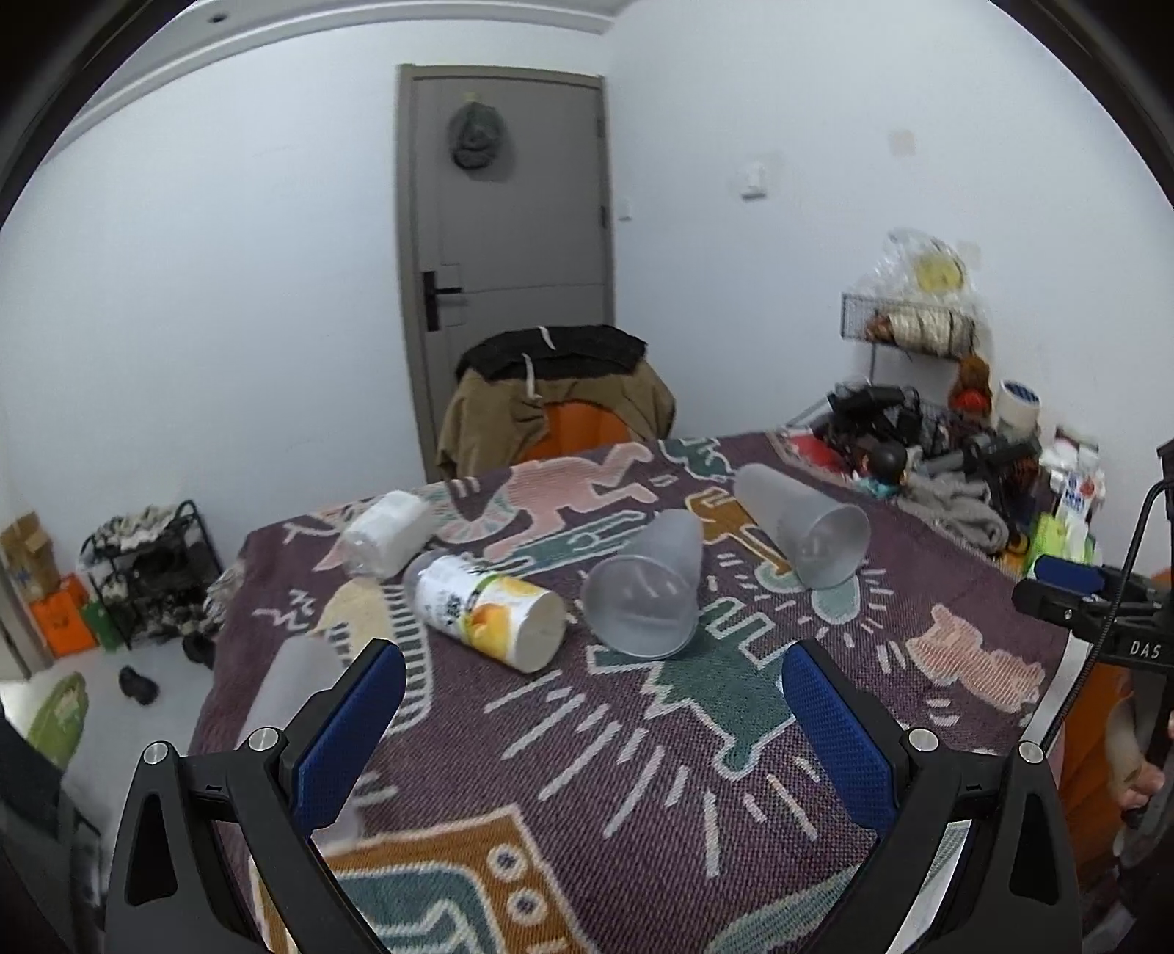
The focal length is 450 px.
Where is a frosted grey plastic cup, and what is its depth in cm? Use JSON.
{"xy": [642, 594], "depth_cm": 31.9}
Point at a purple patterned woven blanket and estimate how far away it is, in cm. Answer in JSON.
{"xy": [605, 800], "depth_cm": 22.6}
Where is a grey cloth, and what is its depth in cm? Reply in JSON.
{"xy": [947, 501], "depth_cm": 45.8}
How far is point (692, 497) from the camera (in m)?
0.57
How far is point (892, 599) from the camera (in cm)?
35.5
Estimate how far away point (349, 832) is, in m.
0.19
